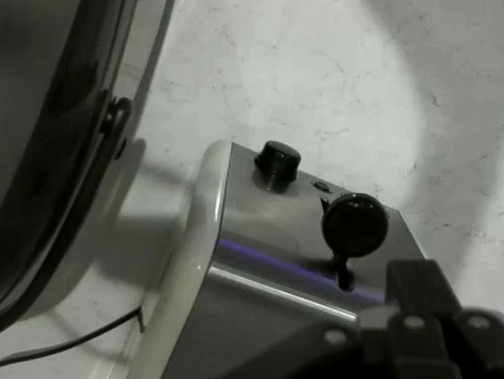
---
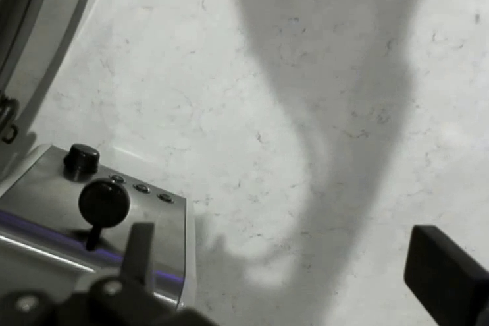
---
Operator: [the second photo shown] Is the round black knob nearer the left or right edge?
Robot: left
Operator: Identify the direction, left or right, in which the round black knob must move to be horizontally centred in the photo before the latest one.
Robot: left
